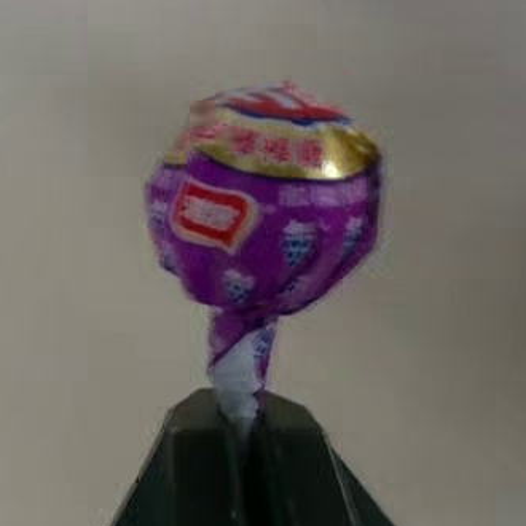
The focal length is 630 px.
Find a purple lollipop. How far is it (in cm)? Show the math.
Location: (265, 188)
Edges: (154, 177), (325, 294)
Span in the image = √((325 - 154)² + (294 - 177)²) = 207 px
True span ≈ 2.6 cm
Depth = focal length · true span / span in the image = 630 · 2.6 / 207 = 7.9 cm
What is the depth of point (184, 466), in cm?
7.3
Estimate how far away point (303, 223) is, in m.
0.074
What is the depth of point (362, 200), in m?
0.076
